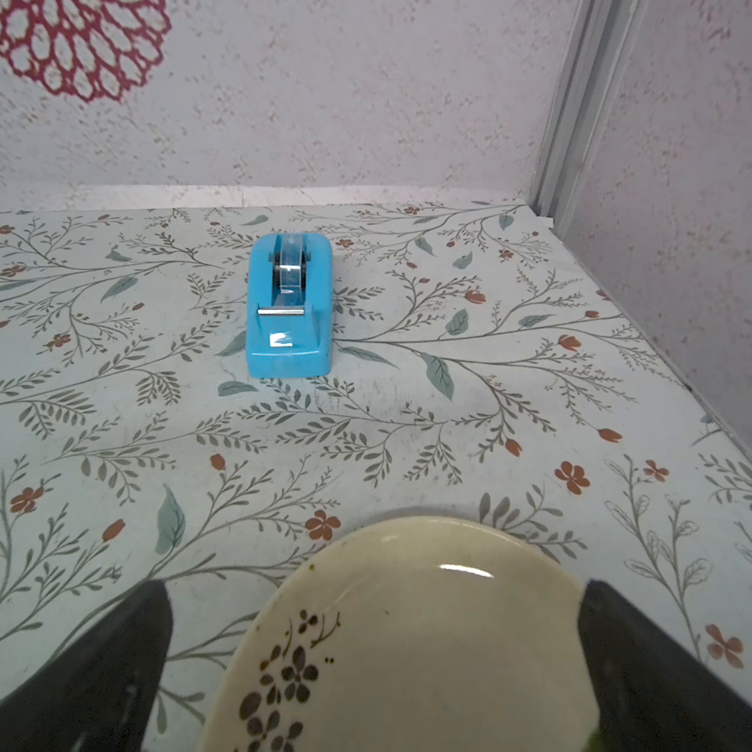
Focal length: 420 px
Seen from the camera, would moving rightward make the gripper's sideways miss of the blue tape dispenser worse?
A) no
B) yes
B
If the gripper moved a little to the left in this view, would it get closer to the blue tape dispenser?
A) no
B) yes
B
